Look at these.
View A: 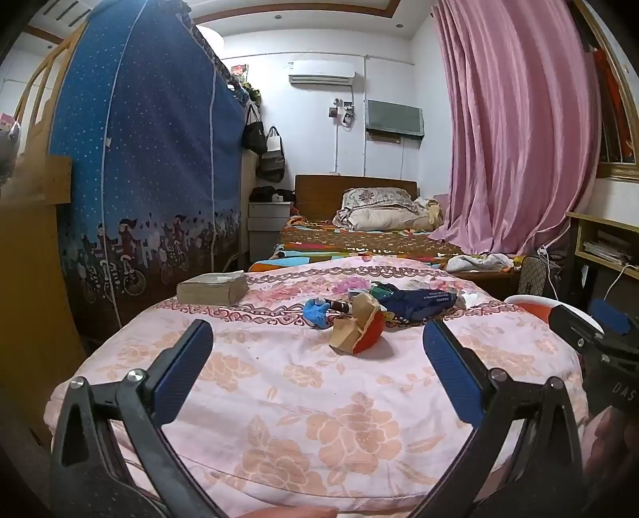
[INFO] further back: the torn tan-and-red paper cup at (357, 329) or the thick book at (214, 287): thick book
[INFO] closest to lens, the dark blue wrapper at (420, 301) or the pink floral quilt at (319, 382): pink floral quilt
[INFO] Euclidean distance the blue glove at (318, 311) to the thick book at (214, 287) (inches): 6.6
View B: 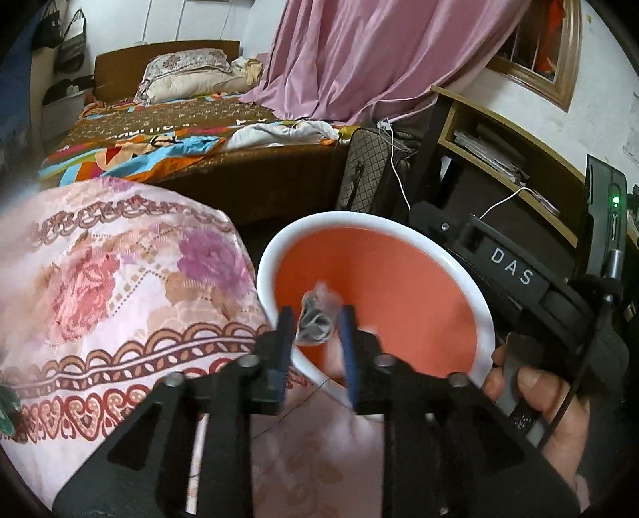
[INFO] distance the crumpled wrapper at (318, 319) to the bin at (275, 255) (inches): 5.3
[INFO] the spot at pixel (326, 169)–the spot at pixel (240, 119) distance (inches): 19.5
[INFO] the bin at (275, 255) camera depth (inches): 9.6
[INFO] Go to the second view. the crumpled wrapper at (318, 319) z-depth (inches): 4.8
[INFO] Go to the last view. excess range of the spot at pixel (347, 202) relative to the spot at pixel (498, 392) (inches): 29.8
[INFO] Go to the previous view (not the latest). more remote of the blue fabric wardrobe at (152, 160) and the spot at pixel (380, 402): blue fabric wardrobe at (152, 160)
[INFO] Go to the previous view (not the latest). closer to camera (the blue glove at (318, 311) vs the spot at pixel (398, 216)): blue glove at (318, 311)
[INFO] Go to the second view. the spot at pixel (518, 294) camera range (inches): 3.0
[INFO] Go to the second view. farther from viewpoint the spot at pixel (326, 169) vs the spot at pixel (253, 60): spot at pixel (253, 60)
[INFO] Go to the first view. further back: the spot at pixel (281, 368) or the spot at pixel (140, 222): spot at pixel (140, 222)
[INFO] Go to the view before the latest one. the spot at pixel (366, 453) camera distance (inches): 4.3
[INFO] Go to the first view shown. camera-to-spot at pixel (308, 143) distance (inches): 104.1
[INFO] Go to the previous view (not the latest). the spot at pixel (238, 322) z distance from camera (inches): 11.4
